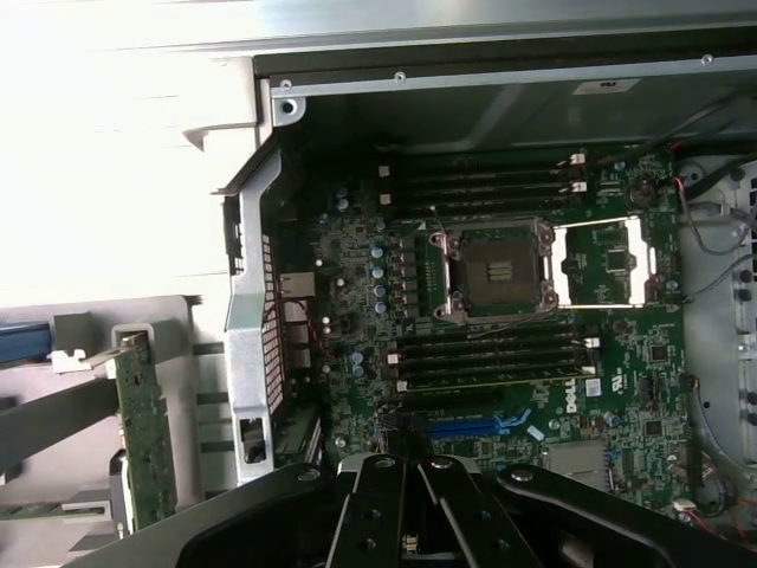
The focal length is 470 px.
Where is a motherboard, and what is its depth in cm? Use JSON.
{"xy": [481, 310], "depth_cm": 35.2}
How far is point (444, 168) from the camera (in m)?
0.348
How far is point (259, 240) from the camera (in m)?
0.217
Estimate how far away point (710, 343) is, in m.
0.371
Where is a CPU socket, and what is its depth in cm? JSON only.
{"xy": [495, 263], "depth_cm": 35.2}
